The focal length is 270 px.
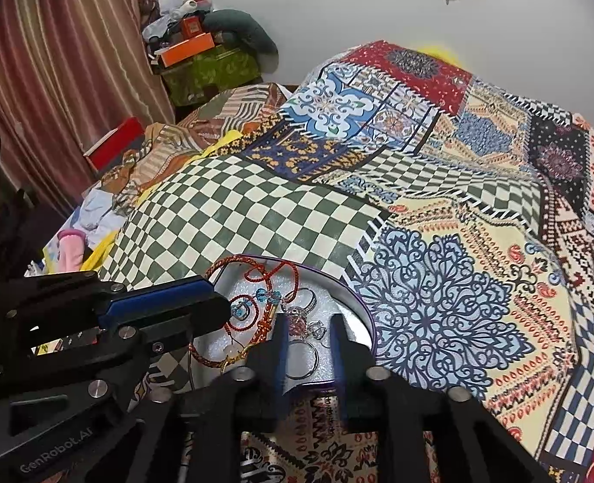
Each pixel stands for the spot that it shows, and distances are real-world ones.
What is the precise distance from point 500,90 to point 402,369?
586 mm

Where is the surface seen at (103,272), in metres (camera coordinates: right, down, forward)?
(-0.215, 0.031, 0.237)

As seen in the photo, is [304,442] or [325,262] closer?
[304,442]

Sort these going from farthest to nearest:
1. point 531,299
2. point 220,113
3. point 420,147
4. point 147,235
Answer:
point 220,113 > point 420,147 > point 147,235 > point 531,299

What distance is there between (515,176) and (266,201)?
29.6 cm

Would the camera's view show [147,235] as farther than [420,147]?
No

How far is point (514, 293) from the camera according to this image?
136mm

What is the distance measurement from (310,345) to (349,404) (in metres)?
0.065

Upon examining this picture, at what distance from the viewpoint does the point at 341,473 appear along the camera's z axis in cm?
8.4

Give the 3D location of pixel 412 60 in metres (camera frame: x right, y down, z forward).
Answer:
(0.237, -0.383, 0.426)

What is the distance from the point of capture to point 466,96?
38.1 cm

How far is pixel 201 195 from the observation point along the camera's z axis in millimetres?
225

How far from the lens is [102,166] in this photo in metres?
0.862

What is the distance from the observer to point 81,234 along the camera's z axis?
54.0 centimetres

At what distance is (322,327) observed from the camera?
13.5 cm

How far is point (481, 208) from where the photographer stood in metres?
0.190

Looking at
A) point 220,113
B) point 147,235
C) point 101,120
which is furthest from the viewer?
point 101,120

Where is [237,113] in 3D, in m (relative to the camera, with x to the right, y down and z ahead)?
(-0.209, -0.449, 0.842)

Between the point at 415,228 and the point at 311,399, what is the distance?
13.0 centimetres

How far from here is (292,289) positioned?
148mm

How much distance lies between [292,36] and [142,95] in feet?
3.171

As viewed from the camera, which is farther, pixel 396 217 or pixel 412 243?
pixel 396 217

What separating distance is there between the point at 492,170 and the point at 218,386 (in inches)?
14.19
